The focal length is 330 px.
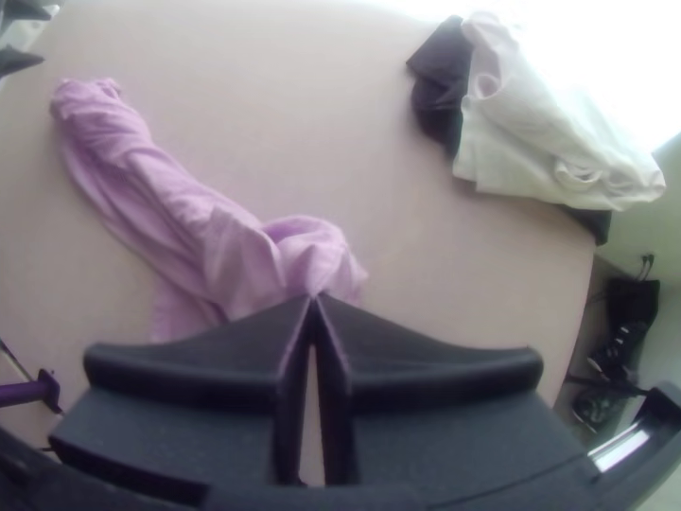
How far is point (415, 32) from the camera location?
38.2 cm

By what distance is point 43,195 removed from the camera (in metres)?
0.326

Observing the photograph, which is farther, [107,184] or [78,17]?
[78,17]

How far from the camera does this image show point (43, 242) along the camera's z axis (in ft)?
1.038

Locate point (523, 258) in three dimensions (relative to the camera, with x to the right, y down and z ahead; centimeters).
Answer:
(21.2, 0.9, 33.5)

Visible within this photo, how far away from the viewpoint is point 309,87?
0.360 m

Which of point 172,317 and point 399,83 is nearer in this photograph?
point 172,317

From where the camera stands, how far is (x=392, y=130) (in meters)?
0.354

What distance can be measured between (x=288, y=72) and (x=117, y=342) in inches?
15.60

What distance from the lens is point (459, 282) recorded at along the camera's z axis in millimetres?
329

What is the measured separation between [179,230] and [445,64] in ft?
1.259

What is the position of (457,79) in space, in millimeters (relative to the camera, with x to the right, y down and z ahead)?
(150, -212, 343)

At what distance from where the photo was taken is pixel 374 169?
345 mm

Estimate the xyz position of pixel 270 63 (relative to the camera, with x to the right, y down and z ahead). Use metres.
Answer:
(-0.090, -0.249, 0.365)

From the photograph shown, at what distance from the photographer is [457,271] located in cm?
33.1

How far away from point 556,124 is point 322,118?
0.268 meters

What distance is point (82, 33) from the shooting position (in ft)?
1.242

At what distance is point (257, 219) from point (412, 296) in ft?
0.589

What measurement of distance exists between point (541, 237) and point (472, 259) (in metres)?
0.103

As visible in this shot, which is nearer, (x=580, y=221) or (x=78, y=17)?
(x=580, y=221)

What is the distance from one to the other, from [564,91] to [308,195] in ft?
1.058
